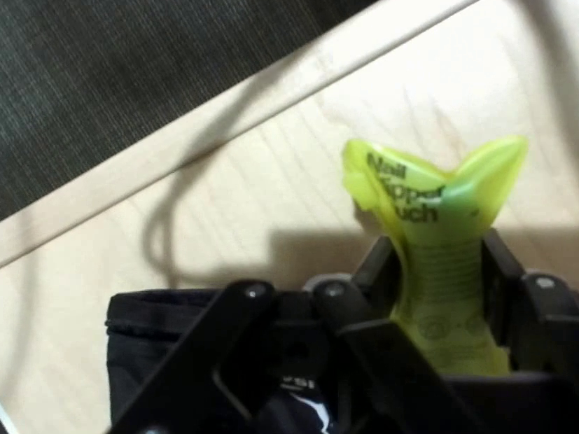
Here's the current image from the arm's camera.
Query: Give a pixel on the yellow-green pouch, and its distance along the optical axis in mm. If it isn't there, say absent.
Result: x=444, y=241, 146 mm
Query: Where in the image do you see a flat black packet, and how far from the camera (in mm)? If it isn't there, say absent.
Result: x=150, y=323, 227 mm
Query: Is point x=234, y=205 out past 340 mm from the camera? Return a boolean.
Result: false
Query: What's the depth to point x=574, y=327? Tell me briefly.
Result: Close to 97 mm.
